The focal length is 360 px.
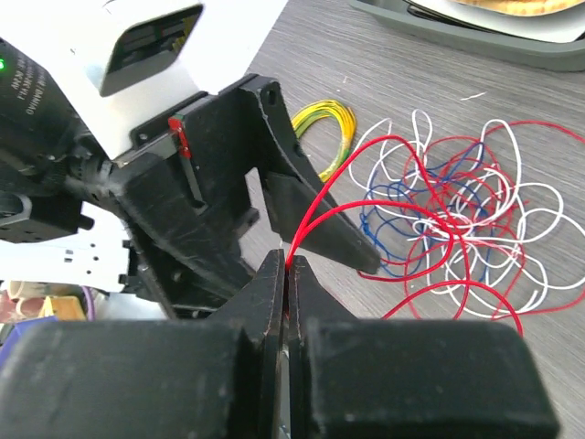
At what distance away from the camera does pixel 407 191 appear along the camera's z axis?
1.319 feet

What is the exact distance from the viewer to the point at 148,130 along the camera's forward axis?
15.8 cm

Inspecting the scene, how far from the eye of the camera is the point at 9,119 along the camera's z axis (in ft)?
0.51

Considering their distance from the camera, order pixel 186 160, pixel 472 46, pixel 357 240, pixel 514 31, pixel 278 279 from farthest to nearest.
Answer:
pixel 472 46 → pixel 514 31 → pixel 357 240 → pixel 186 160 → pixel 278 279

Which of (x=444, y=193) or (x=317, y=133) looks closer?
(x=444, y=193)

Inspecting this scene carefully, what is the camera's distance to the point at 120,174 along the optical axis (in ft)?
0.44

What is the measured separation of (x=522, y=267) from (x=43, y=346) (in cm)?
36.2

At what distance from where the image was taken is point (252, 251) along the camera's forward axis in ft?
1.77

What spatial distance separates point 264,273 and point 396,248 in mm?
307

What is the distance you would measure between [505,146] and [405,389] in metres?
0.38

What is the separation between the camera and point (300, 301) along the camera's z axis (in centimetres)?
9.1

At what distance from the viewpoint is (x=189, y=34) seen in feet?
0.51

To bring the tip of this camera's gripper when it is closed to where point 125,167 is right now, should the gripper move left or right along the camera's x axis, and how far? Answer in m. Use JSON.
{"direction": "left", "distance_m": 0.062}

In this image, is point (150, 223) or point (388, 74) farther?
point (388, 74)

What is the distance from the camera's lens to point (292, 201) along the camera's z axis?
20.8 centimetres

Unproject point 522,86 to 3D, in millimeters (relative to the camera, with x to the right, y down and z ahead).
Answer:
(227, -132, 351)

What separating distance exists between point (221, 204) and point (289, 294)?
0.11m

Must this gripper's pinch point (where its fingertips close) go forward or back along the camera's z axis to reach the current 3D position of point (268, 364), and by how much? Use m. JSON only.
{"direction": "back", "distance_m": 0.099}

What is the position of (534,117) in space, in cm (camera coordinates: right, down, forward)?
(22.9, -9.7, 33.8)

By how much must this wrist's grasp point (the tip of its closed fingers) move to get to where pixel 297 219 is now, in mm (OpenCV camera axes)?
(5, -17, 66)

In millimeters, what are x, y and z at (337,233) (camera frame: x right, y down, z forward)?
(25, 8, 204)

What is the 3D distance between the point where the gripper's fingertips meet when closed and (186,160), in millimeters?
71

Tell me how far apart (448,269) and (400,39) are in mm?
303

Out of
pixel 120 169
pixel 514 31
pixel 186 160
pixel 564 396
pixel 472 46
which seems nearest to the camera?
pixel 120 169

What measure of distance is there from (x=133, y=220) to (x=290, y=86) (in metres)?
0.49

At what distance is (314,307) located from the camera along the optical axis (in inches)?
3.42

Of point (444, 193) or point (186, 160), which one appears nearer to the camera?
point (186, 160)
